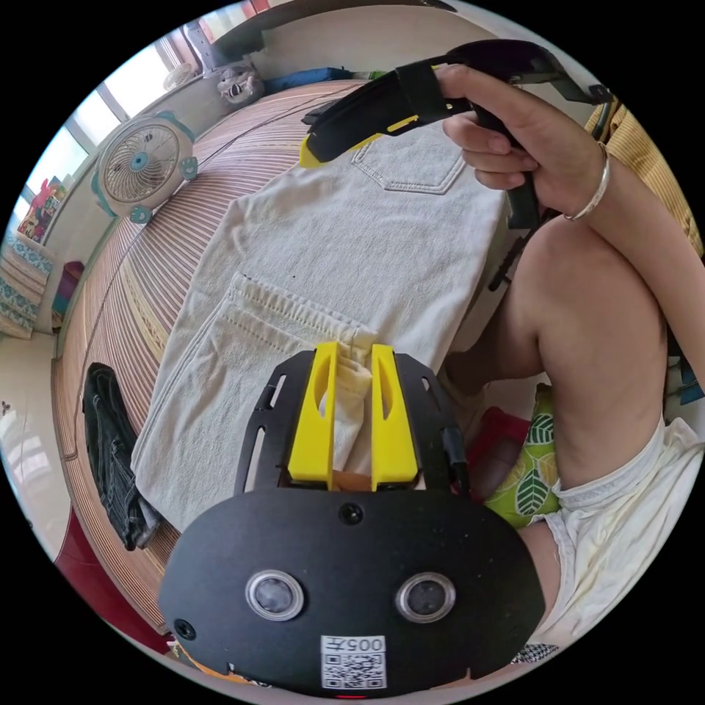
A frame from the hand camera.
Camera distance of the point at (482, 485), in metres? 0.531 metres
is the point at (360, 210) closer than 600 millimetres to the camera yes
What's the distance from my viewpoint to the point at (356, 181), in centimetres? 28.1 centimetres
